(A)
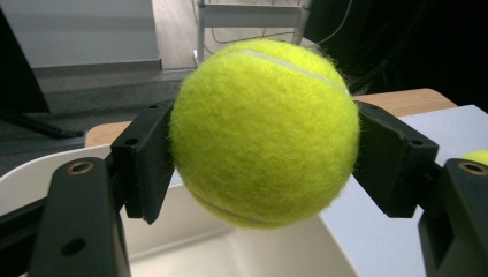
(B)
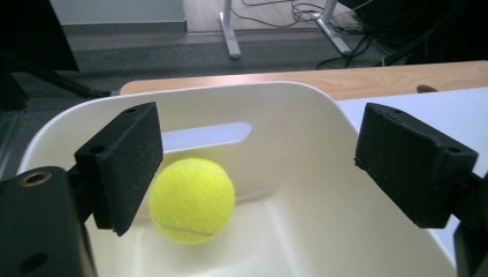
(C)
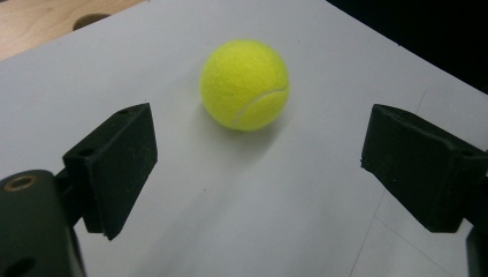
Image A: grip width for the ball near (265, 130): 0.068 m
